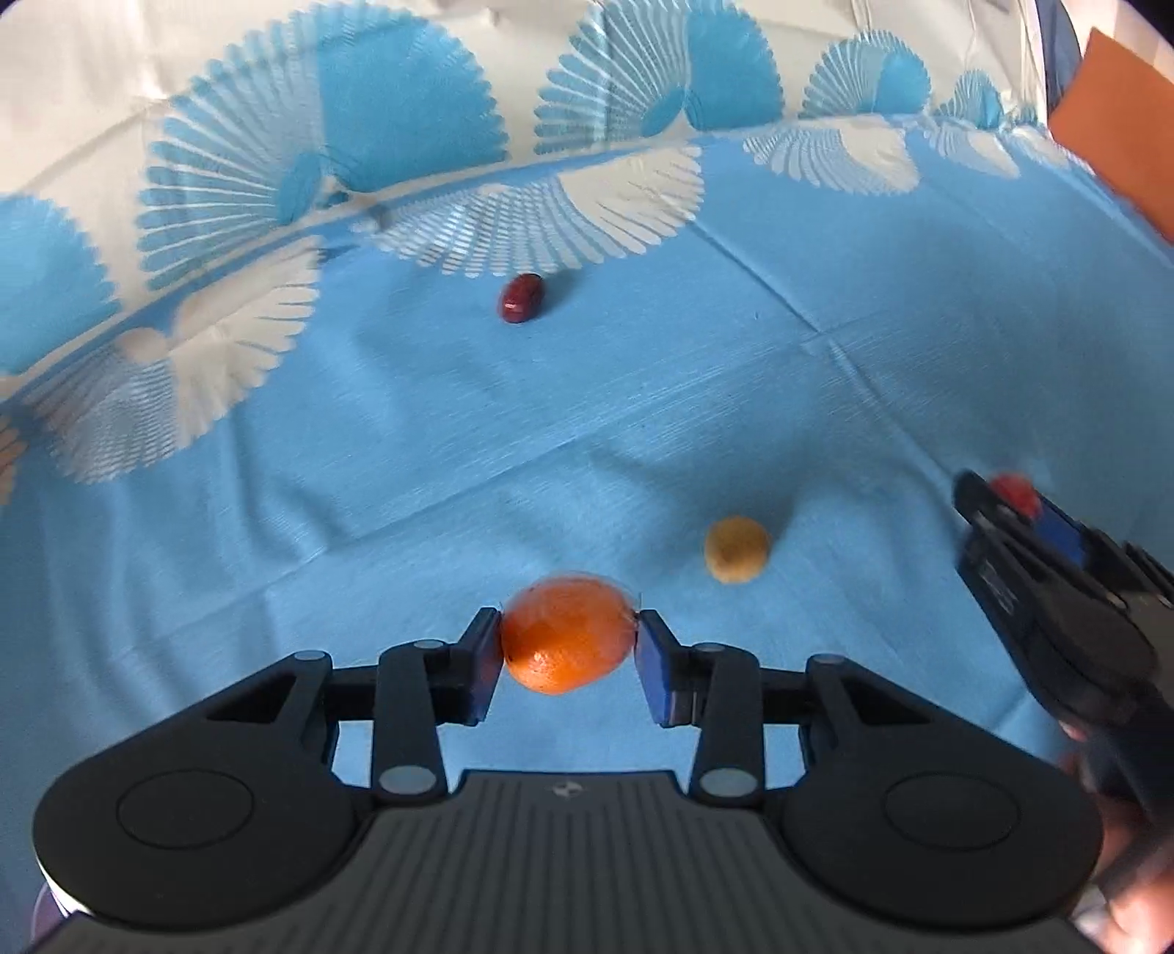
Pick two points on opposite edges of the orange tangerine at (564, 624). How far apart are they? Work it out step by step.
Actual size ≈ 3.1 cm
Endpoints: (548, 579), (587, 684)
Apparent size = sqrt((587 - 548)^2 + (684 - 579)^2) = 112 px
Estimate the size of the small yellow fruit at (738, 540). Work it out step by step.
Actual size ≈ 2.7 cm
Endpoints: (738, 515), (738, 583)
Apparent size = 583 - 515 = 68 px
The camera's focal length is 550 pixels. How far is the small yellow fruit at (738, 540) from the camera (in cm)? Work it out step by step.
Depth = focal length * actual size / apparent size = 550 * 2.7 / 68 = 21.8 cm
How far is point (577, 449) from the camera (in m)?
0.244
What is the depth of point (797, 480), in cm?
23.1
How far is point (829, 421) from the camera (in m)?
0.248
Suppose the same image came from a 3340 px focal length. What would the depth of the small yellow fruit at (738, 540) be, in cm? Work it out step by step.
Depth = focal length * actual size / apparent size = 3340 * 2.7 / 68 = 132.6 cm
